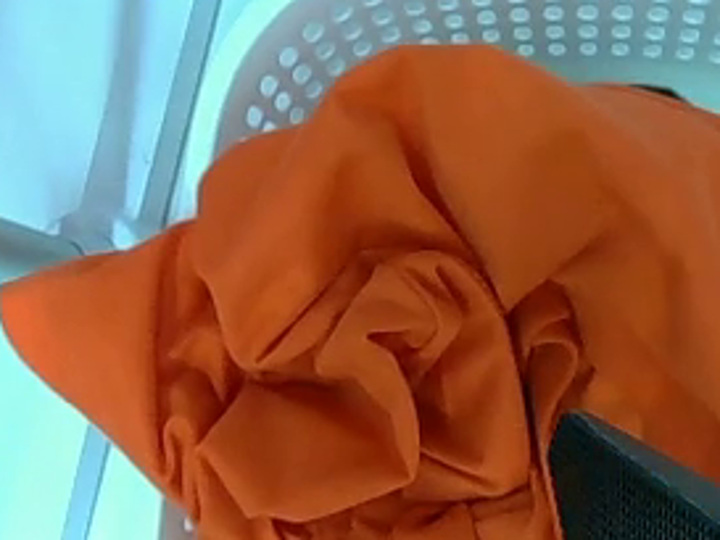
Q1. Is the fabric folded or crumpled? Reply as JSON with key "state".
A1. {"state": "crumpled"}

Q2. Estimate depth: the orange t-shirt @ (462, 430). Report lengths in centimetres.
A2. 30.0

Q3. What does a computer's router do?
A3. Directs data between networks

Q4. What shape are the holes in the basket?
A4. Rounded ovals

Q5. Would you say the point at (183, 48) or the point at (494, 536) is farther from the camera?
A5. point at (183, 48)

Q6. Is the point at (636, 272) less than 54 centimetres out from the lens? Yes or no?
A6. yes

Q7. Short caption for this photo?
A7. Orange cloth in a white laundry basket

